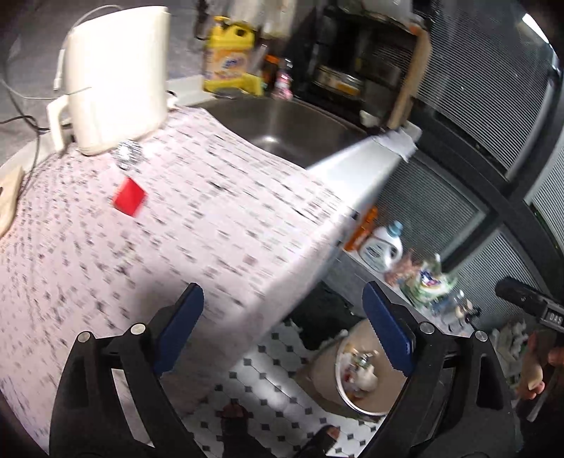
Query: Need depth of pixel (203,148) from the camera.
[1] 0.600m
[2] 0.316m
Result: 2
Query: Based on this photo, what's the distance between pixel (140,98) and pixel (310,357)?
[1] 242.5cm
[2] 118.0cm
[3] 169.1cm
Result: 2
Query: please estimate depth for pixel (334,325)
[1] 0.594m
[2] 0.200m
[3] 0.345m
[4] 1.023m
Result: 4
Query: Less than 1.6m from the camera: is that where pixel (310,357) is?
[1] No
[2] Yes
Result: 2
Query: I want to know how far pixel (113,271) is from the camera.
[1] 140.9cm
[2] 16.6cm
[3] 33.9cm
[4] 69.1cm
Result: 2
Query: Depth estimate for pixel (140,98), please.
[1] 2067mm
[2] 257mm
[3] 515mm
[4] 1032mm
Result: 2
